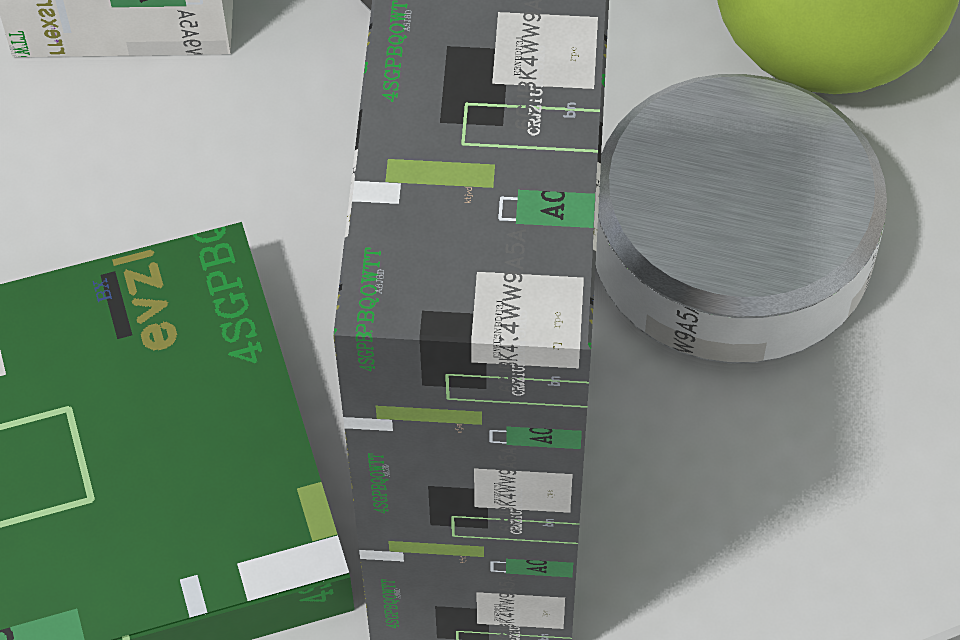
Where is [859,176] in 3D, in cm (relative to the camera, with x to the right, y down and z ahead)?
(11.0, -4.2, 68.4)

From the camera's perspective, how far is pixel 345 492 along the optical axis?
2.206 feet

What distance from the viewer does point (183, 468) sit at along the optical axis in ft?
2.13

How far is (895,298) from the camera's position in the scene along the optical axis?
0.70 metres

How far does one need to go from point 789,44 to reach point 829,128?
29mm

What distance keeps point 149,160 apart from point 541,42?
0.22 m

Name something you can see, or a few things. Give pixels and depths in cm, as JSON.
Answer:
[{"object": "can", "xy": [738, 217], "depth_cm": 67.7}]

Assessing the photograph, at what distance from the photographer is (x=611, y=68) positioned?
748 mm

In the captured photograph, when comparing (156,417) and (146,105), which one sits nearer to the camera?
(156,417)

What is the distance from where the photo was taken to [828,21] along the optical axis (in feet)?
2.27

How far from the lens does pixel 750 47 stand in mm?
714

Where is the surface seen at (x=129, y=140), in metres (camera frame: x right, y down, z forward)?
(-0.109, -0.056, 0.735)

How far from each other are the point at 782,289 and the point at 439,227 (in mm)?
176

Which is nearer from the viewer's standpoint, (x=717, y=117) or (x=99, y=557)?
(x=99, y=557)

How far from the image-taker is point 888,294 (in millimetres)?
705

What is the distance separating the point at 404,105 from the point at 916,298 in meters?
0.23

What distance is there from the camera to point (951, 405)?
2.248 ft

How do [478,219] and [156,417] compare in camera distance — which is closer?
[478,219]
